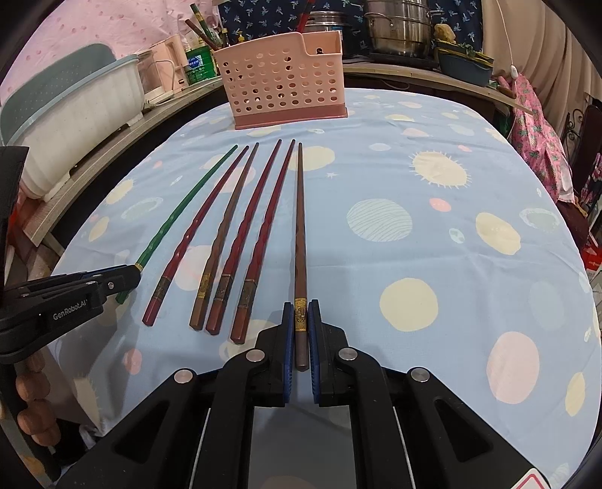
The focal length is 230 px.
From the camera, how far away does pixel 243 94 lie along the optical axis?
29.2cm

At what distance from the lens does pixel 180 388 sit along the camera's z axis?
0.054 m

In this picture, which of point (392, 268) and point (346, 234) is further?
point (346, 234)

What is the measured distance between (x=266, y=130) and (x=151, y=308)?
0.275 m

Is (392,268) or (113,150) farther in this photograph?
(113,150)

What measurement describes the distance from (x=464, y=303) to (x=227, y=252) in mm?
165

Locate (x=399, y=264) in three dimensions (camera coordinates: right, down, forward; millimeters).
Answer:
(62, 7, 140)

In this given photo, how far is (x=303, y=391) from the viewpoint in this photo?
0.335 ft

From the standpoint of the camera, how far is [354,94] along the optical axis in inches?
16.08

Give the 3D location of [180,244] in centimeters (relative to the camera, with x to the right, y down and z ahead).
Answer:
(-10.4, -0.7, 18.0)

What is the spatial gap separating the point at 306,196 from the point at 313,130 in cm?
14.2

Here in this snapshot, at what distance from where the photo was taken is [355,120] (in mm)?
290

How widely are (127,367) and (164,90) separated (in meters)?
0.842

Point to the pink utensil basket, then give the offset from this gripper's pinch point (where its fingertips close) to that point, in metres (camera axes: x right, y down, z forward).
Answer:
(286,93), offset (-0.024, -0.269, 0.155)

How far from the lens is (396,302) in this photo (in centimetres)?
12.5

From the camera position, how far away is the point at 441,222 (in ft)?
0.511

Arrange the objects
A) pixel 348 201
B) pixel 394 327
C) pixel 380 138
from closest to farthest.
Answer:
pixel 394 327 → pixel 348 201 → pixel 380 138

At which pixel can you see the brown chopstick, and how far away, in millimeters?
[300,233], 166 millimeters

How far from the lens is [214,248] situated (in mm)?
170
